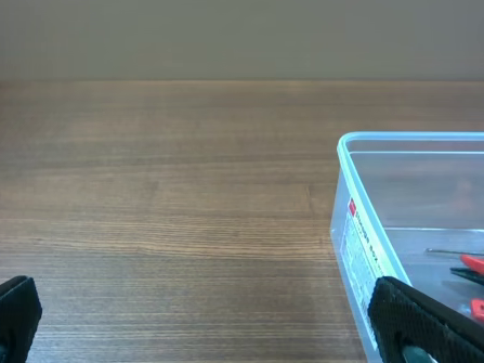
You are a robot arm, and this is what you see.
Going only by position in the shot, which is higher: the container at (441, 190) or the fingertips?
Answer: The container at (441, 190).
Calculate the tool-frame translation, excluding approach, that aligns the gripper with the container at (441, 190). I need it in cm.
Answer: Right: 19.9 centimeters, down: 7.4 centimeters.
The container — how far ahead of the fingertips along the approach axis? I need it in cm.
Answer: 18.8 centimeters.
